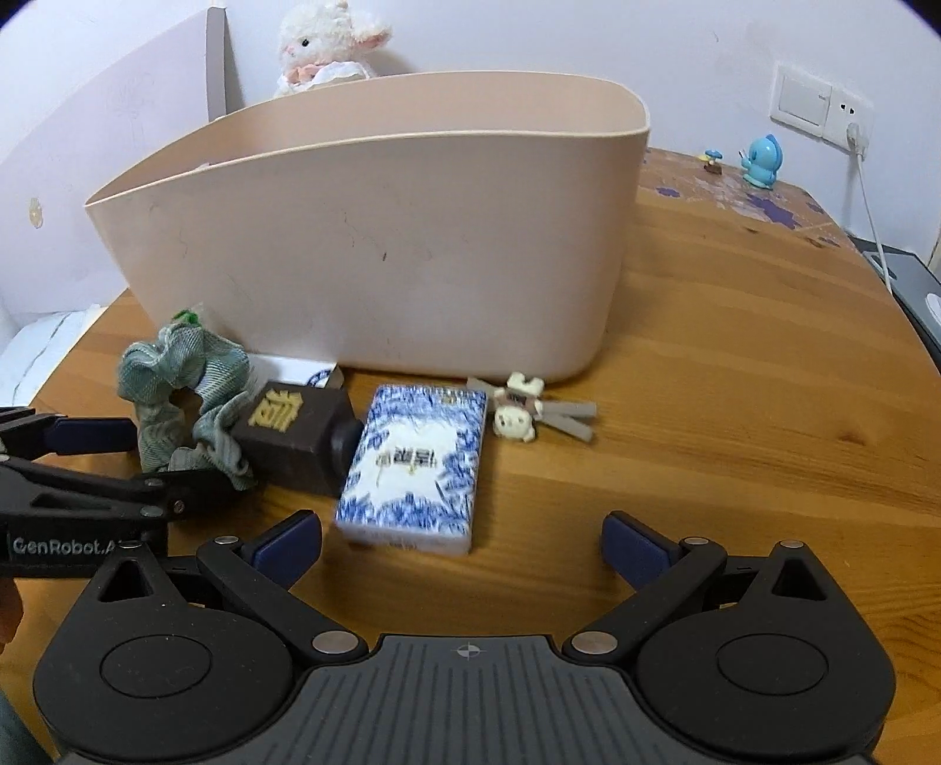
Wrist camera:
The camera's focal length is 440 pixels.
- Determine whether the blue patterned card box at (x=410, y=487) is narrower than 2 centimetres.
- no
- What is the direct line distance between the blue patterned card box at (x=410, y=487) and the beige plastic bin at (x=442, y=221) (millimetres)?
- ~90 millimetres
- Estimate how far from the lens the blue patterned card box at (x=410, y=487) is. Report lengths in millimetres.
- Roughly 151 millimetres from the viewpoint.
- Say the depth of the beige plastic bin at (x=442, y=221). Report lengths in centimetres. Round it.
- Depth: 13 centimetres.
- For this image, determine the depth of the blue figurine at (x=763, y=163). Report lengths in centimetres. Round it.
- The blue figurine at (x=763, y=163) sits about 38 centimetres away.
